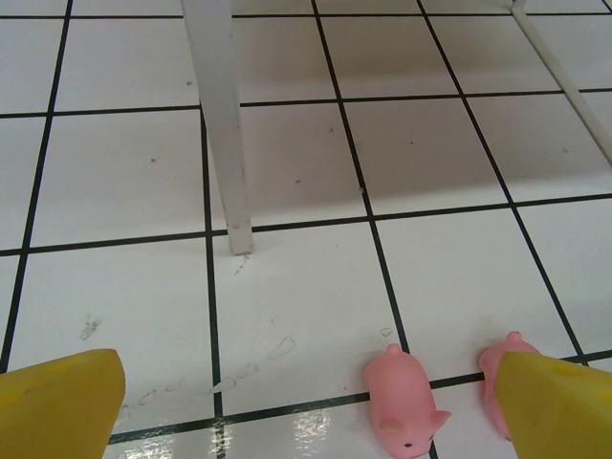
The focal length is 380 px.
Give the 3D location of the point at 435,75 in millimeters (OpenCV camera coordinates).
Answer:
(106, -127, 305)

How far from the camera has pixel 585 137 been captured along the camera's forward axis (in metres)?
0.290

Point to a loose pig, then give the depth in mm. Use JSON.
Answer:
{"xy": [404, 402], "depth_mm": 167}

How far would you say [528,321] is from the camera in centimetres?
21.7

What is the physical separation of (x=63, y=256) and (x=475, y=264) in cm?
23.9

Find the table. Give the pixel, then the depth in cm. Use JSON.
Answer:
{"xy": [220, 115], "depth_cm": 12.3}

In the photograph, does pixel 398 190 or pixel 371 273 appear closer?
pixel 371 273

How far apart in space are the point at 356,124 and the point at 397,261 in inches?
4.20

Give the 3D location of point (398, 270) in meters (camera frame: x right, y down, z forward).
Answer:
(0.056, 0.023, 0.224)

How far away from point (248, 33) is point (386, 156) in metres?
0.155

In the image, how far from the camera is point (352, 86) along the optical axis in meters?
0.289

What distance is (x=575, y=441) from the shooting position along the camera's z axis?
0.068 m

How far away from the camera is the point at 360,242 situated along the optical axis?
23.0 cm

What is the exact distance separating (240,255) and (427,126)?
6.61 inches

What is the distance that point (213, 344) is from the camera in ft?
0.638

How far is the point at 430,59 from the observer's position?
31.3 cm

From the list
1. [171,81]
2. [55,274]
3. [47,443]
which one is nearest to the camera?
[47,443]

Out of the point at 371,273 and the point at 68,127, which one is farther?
the point at 68,127

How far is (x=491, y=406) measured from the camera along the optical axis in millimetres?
188
